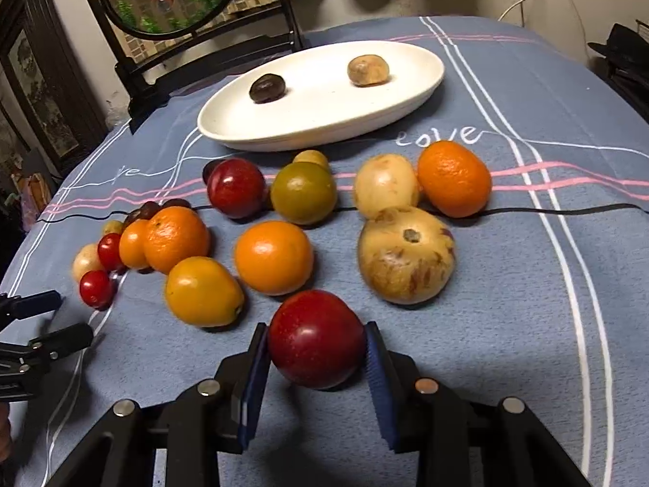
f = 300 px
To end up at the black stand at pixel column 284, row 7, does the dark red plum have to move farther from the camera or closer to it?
farther
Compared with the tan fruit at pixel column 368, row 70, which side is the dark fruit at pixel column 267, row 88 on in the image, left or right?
left
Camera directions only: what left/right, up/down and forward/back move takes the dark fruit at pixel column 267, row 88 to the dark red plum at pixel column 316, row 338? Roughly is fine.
right: 56 millimetres, down: 217 millimetres, back: 196 millimetres
